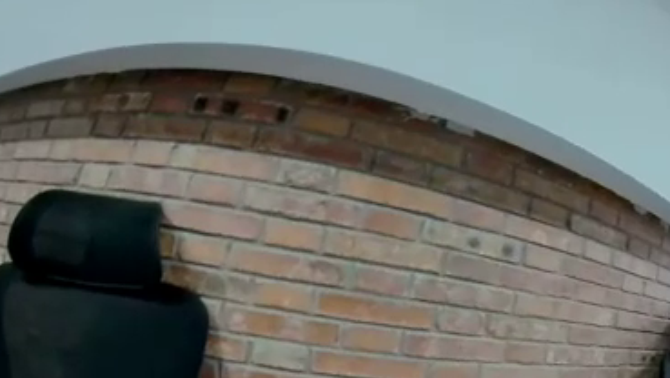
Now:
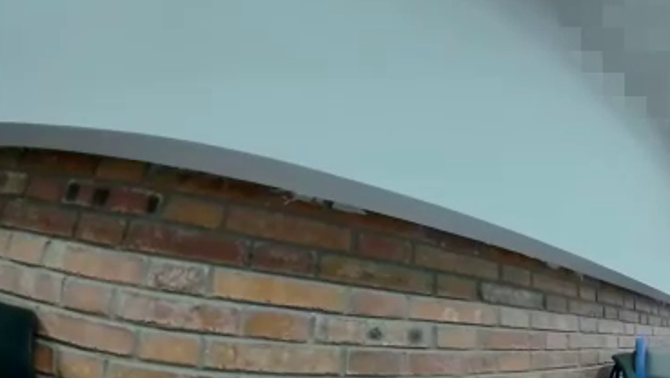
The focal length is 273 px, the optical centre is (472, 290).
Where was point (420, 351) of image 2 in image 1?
[510, 265]
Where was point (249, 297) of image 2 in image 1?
[369, 197]
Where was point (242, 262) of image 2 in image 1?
[365, 167]
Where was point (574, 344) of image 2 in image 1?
[649, 292]
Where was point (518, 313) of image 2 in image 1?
[601, 249]
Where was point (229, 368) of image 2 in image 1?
[346, 255]
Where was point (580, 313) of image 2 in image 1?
[660, 263]
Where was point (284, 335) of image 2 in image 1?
[396, 232]
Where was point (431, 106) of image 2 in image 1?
[539, 42]
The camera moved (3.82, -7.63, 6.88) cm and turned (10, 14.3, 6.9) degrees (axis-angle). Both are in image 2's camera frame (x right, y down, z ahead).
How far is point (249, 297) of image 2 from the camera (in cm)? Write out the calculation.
Match in image 1: (369, 197)
Lens distortion: too large to triangulate
Depth by eye ≈ 38.7 cm
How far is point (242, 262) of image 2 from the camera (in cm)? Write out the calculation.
Match in image 1: (365, 167)
Lens distortion: too large to triangulate
Depth by eye ≈ 38.3 cm
